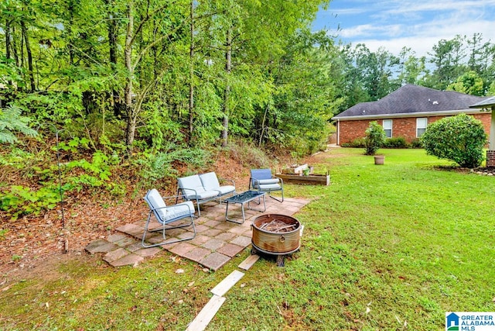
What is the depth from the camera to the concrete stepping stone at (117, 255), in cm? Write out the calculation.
Edges: (104, 260), (124, 249)
Real size across the line of sight ≈ 31.8 cm
Apparent size = √((124 - 104)² + (260 - 249)²) = 23 px
Focal length ≈ 220 px
Distance = focal length · real size / apparent size = 220 · 31.8 / 23 = 304.2 cm
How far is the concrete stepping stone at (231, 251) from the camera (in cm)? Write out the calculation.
Edges: (216, 250), (243, 247)
Real size across the line of sight ≈ 38.2 cm
Apparent size = √((243 - 216)² + (250 - 247)²) = 27 px
Distance = focal length · real size / apparent size = 220 · 38.2 / 27 = 311.3 cm
